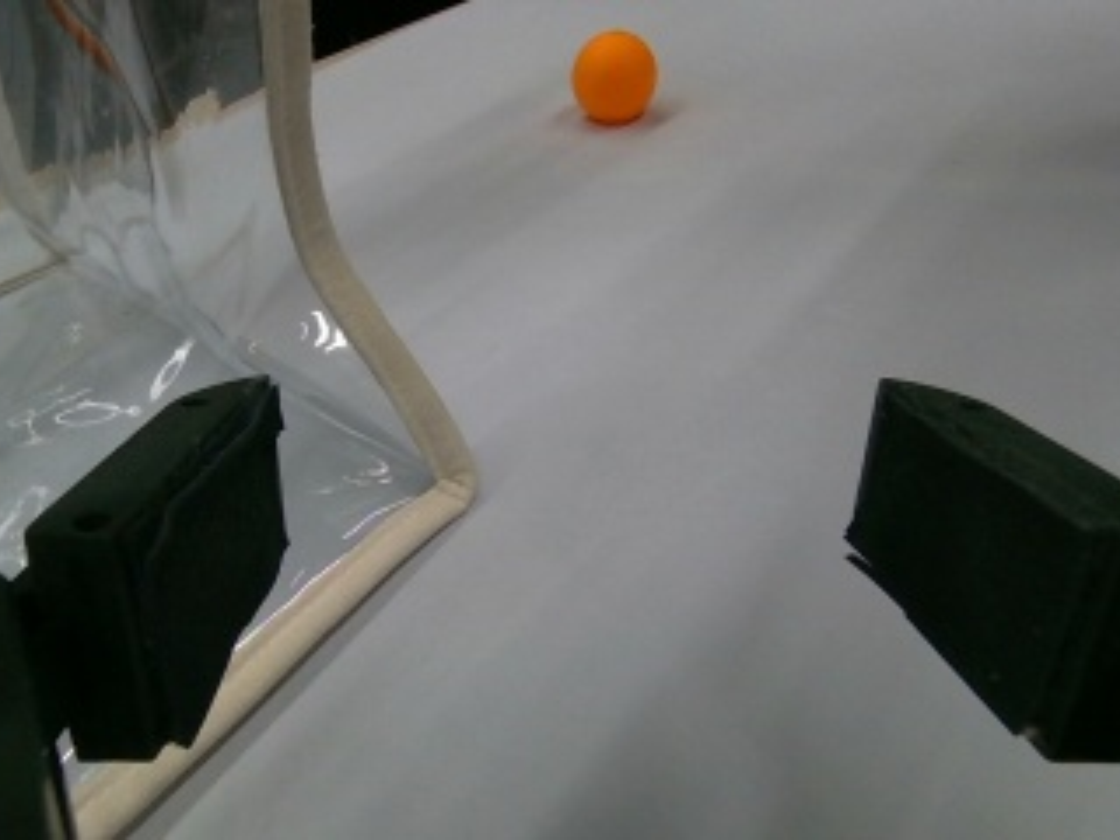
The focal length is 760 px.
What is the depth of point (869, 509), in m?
0.10
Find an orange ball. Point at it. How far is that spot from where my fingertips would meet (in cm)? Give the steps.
Where the fingertips would meet: at (586, 433), depth ≈ 11.2 cm
Orange ball: at (614, 75), depth ≈ 34.7 cm
Forward = object depth − fingertip depth = 34.7 − 11.2 = 23.5 cm
Right of the fingertips ≈ 3.4 cm
Down from the fingertips ≈ -16.0 cm
Distance = √(forward² + right² + down²) = √(23.5² + 3.4² + (-16.0)²) = 28.6 cm
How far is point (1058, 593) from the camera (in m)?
0.07
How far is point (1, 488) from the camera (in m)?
0.22
